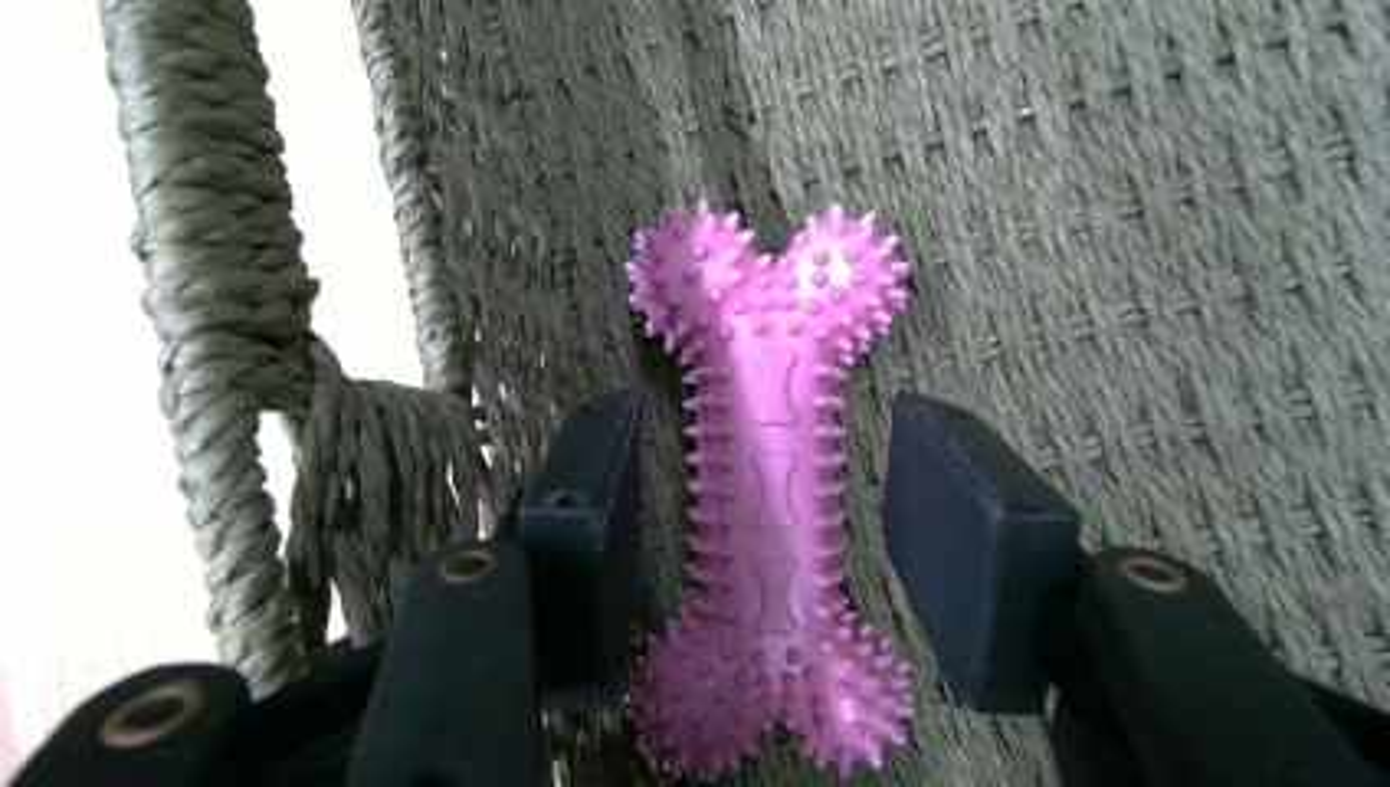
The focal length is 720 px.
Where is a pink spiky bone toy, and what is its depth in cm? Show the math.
Position in the image: (765, 657)
Opposite edges: (768, 256), (772, 725)
Apparent span = √((772 − 768)² + (725 − 256)²) = 469 px
Actual span ≈ 8.5 cm
Depth = focal length × actual span ÷ apparent span = 720 × 8.5 ÷ 469 = 13.0 cm
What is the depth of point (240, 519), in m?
0.065
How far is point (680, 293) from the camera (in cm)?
13.1
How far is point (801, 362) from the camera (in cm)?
12.9
